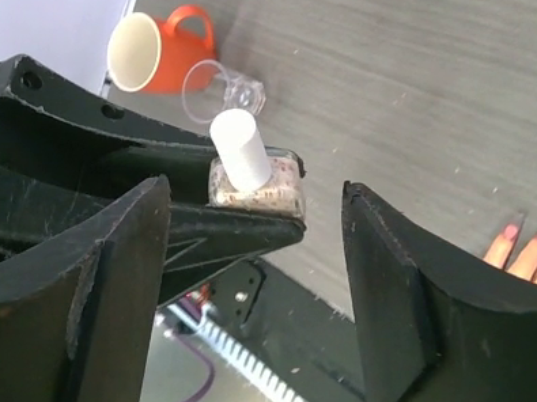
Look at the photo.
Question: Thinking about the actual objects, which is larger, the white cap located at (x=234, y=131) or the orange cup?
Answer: the orange cup

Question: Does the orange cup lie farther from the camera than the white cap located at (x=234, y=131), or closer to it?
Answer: farther

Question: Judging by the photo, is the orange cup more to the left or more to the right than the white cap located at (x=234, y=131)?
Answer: left

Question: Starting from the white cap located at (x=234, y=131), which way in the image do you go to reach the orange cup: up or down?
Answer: up

